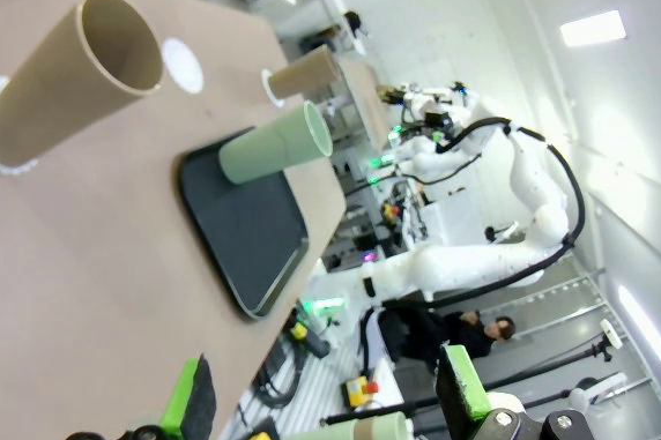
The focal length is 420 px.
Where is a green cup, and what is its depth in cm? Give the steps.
Location: (275, 142)
Edges: (219, 161), (326, 126)
Apparent size = sqrt((326 - 219)^2 + (161 - 126)^2) = 113 px
Physical size ≈ 17.3 cm
Depth = focal length * physical size / apparent size = 420 * 17.3 / 113 = 64.3 cm
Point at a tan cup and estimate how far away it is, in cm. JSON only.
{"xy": [68, 79], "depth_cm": 23.0}
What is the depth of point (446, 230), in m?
2.599
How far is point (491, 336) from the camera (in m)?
3.321
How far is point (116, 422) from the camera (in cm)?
32.5
